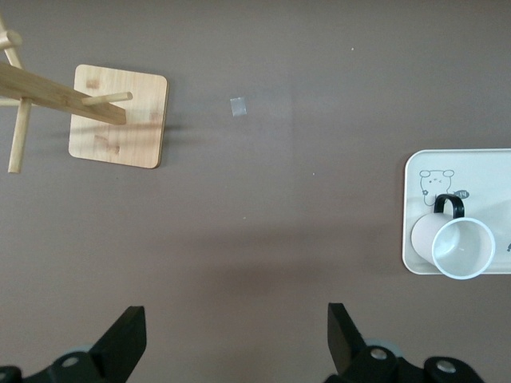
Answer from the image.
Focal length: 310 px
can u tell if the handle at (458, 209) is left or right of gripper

right

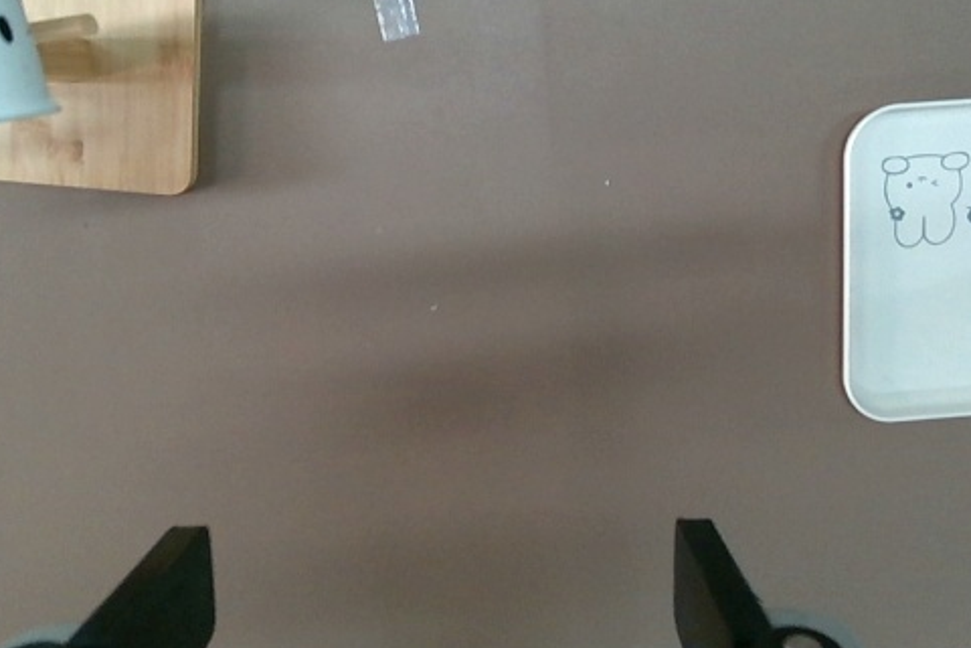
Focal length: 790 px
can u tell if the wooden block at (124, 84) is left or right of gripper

left

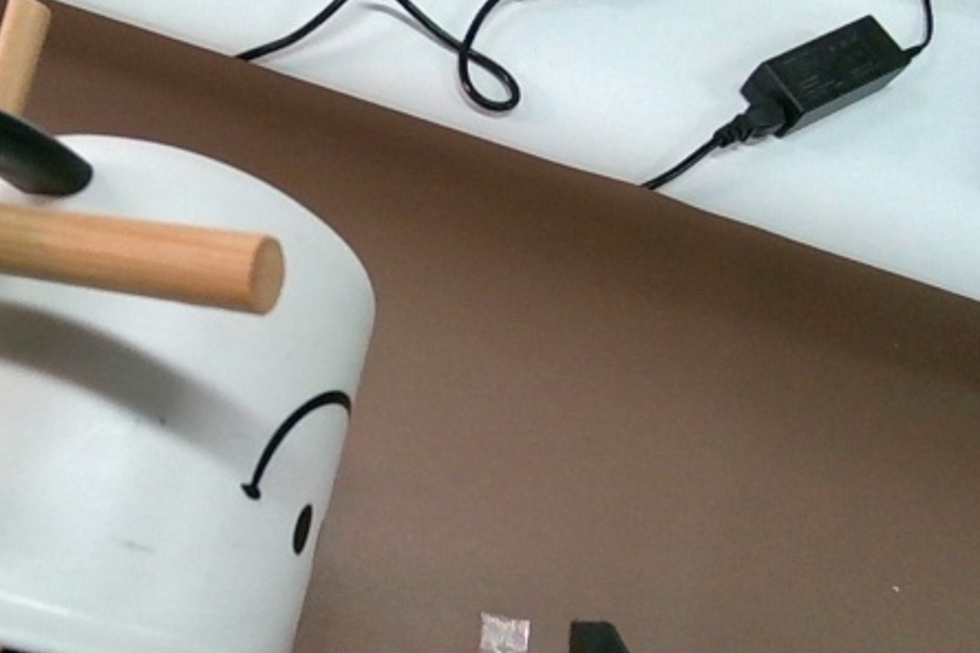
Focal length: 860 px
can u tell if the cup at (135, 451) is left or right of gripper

left

